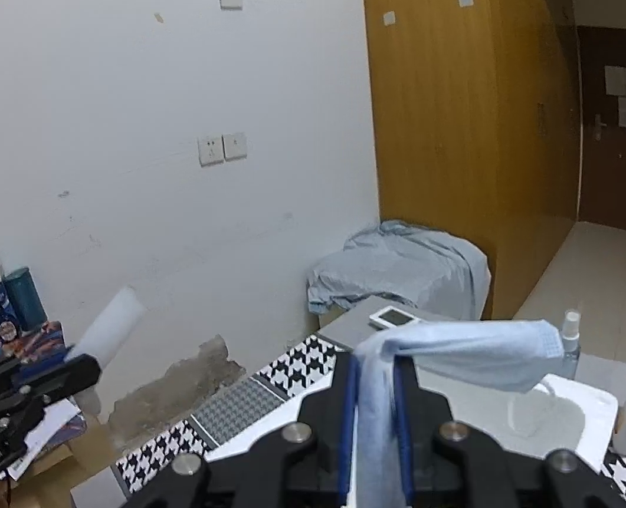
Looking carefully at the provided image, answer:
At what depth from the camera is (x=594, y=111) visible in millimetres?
2492

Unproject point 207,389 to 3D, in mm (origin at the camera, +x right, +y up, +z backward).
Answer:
(-400, -488, -1226)

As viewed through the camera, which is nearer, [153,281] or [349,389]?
[349,389]

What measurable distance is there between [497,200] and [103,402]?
1.578 meters

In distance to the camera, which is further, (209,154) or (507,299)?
(507,299)

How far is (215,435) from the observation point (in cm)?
38.6

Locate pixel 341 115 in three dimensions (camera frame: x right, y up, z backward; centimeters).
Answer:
(10.5, 57.6, -142.2)

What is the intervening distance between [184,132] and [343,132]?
0.693 m

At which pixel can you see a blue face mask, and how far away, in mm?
(466, 354), 106 mm

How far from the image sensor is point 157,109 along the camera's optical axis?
94.0 cm

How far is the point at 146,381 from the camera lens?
41.67 inches

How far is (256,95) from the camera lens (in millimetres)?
1150

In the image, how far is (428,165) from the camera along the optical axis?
143.0 centimetres

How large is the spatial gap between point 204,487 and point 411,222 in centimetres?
161.5

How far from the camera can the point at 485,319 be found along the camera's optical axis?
1.453 meters

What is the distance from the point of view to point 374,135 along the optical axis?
158.1 cm

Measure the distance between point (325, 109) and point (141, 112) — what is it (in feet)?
2.398

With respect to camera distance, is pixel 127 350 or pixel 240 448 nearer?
pixel 240 448
